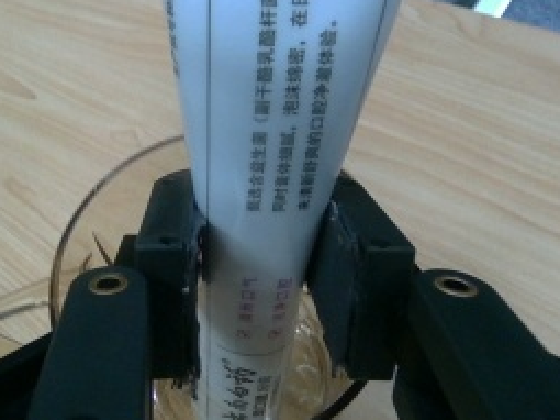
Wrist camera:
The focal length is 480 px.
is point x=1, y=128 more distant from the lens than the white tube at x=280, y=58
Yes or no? yes
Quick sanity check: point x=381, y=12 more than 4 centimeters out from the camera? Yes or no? yes
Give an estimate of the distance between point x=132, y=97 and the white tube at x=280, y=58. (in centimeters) 23.5 centimeters
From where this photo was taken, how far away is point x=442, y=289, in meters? 0.075 meters
